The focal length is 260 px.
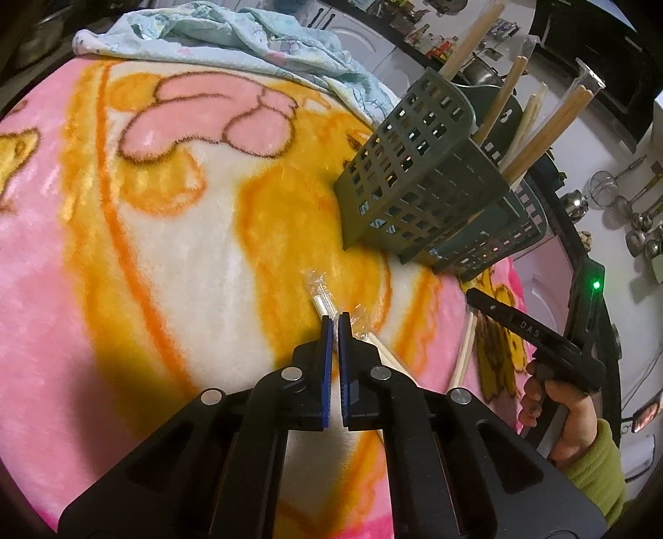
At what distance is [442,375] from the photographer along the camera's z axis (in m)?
0.17

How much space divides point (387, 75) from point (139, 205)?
135.3 centimetres

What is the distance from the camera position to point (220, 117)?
16.4 cm

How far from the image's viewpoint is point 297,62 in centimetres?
24.8

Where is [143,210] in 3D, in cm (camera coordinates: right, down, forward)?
(-9.7, -2.8, 10.4)

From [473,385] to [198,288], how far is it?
0.771ft

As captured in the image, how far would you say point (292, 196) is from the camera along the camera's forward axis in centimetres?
16.8

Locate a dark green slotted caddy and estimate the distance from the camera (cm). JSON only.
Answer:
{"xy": [414, 195], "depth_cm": 14.1}

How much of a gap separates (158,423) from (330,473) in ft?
0.28

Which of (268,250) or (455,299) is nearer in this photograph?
(268,250)

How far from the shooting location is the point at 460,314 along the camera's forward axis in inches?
8.90

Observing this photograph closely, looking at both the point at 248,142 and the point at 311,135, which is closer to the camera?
the point at 248,142

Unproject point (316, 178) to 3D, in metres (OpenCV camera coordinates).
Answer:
(-0.011, -0.066, 0.191)

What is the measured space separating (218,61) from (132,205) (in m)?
0.22

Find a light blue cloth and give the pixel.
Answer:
(232, 37)

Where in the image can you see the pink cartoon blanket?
(62, 249)

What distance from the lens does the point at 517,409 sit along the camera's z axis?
0.23m

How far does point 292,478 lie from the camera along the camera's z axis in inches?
3.41

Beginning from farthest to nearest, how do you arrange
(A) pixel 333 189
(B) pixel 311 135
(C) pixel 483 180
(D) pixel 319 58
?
(D) pixel 319 58 → (B) pixel 311 135 → (A) pixel 333 189 → (C) pixel 483 180

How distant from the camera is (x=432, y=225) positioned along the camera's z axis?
16.9cm
